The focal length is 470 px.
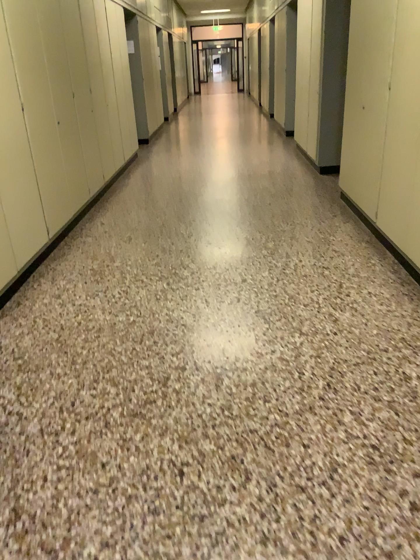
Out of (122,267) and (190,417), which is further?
(122,267)

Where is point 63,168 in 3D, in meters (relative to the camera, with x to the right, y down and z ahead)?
(-1.27, -0.92, 4.07)

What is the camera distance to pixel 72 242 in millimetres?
3979

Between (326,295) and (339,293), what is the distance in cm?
9

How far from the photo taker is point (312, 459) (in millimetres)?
1727

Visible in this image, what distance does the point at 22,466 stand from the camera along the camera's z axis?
5.81 feet

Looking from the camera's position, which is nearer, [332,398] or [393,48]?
[332,398]

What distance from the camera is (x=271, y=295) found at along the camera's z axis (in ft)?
9.60

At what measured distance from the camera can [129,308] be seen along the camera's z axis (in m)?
2.87

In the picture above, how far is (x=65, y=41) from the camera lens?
433cm

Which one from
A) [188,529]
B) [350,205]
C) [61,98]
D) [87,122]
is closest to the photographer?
[188,529]

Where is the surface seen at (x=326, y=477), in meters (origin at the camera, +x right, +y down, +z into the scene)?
(0.41, 0.72, 1.65)

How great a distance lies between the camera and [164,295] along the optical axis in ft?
9.85

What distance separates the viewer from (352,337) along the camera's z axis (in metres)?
2.46

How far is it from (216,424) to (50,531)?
715mm

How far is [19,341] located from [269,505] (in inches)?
66.1

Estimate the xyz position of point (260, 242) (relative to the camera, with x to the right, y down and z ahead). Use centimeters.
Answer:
(41, -25, 377)

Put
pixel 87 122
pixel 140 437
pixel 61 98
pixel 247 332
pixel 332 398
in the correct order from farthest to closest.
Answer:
pixel 87 122, pixel 61 98, pixel 247 332, pixel 332 398, pixel 140 437

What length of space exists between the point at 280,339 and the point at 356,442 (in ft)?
2.53

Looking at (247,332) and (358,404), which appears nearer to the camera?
(358,404)

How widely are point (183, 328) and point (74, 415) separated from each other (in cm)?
82

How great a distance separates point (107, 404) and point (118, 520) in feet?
1.97

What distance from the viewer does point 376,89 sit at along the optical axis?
3.46 m
